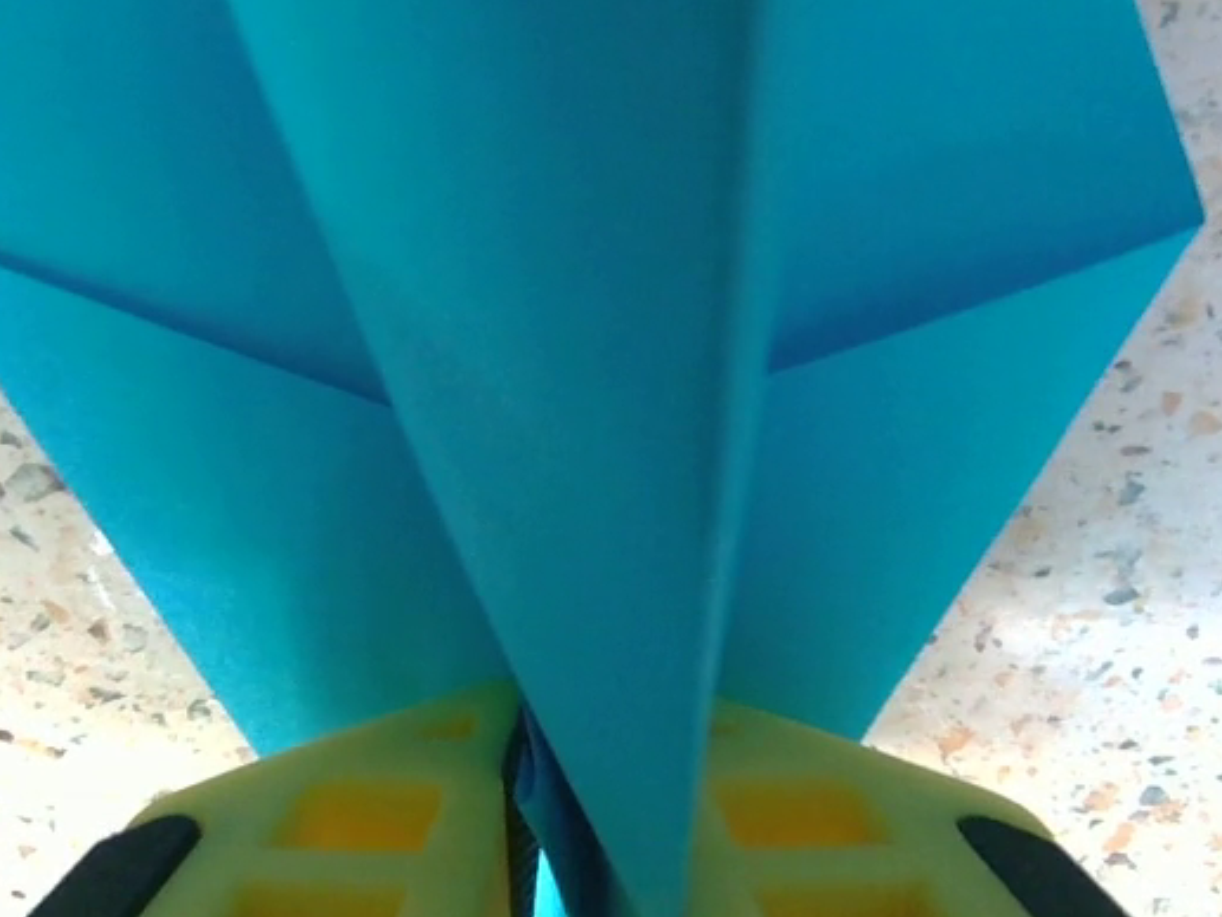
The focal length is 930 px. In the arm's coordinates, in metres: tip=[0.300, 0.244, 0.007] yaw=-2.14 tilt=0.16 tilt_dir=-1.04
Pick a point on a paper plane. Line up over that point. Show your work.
Paper plane: pixel (556, 275)
Where the gripper would land: (572, 721)
Offset right in the image ≈ -0.002 m
Offset up in the image ≈ 0.049 m
Image right, in the arm's axes = (cos(yaw), sin(yaw)) = (cos(-2.14), sin(-2.14)) = (-0.539, -0.842)
Image up, in the arm's axes = (-sin(yaw), cos(yaw)) = (0.842, -0.539)
Move = offset right × image right + offset up × image up = -0.002 × (-0.539, -0.842) + 0.049 × (0.842, -0.539) = (0.042, -0.025) m
Target = tip + move = (0.300, 0.244) + (0.042, -0.025) = (0.342, 0.219) m
Distance to move = √(0.042² + (-0.025)²) = 0.049 m
Lined up to begin with (within 0.02 m)? 0.049 ≥ 0.02, so no
